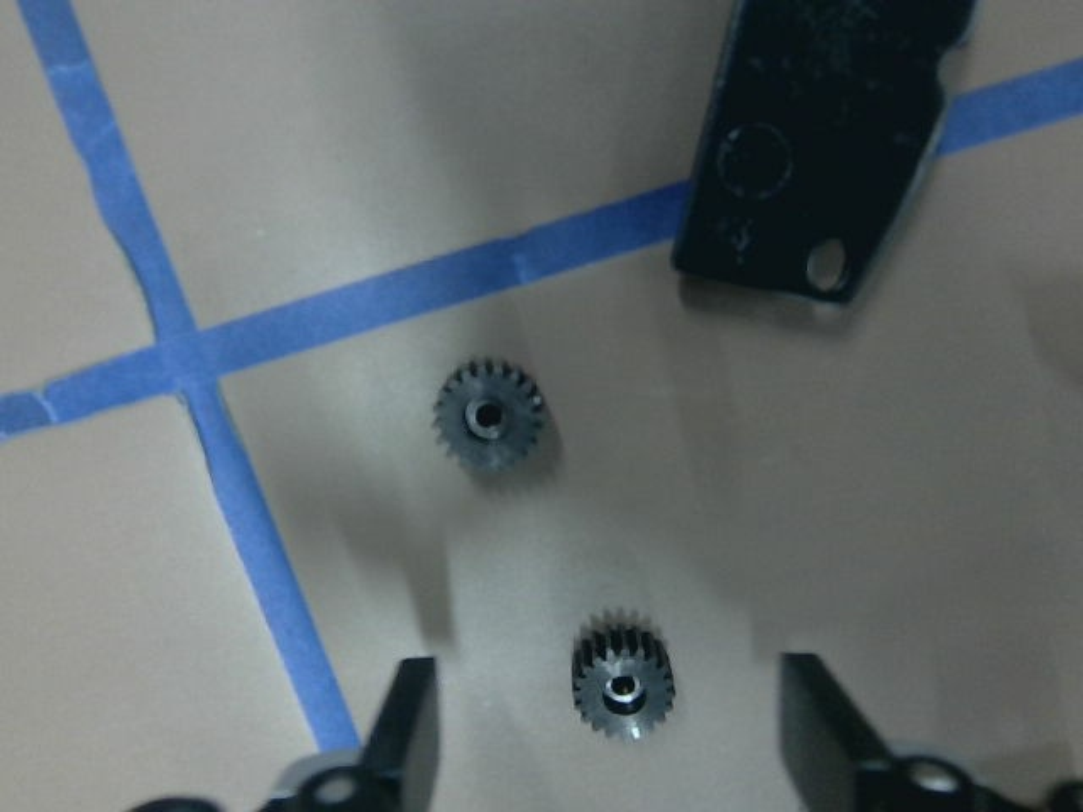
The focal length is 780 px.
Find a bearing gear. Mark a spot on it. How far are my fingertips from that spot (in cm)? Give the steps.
Where the fingertips would meet: at (606, 690), depth ≈ 16.0 cm
Bearing gear: at (491, 406), depth ≈ 15.4 cm
Ahead = object depth - fingertip depth = 15.4 - 16.0 = -0.6 cm
Right of the fingertips ≈ -2.3 cm
Down from the fingertips ≈ -5.8 cm
Distance = √(ahead² + right² + down²) = √((-0.6)² + (-2.3)² + (-5.8)²) = 6.3 cm
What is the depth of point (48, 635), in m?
0.174
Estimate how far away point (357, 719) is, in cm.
17.7
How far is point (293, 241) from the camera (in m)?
0.155
